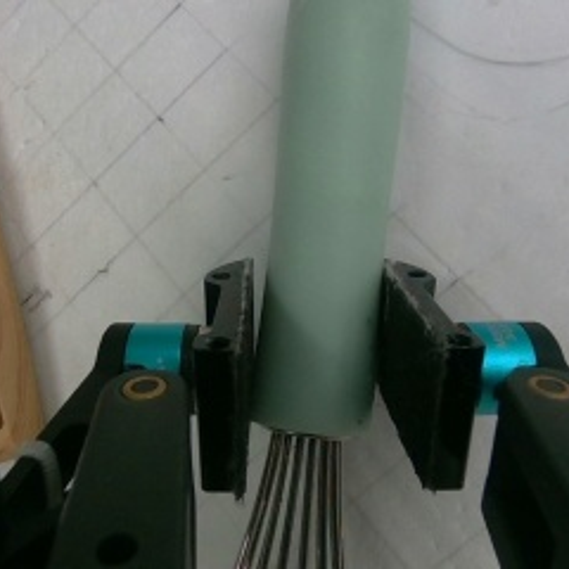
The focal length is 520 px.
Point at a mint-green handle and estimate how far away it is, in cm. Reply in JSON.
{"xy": [347, 48], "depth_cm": 8.7}
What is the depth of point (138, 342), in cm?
8.1
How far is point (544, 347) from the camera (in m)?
0.07
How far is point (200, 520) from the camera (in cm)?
11.5
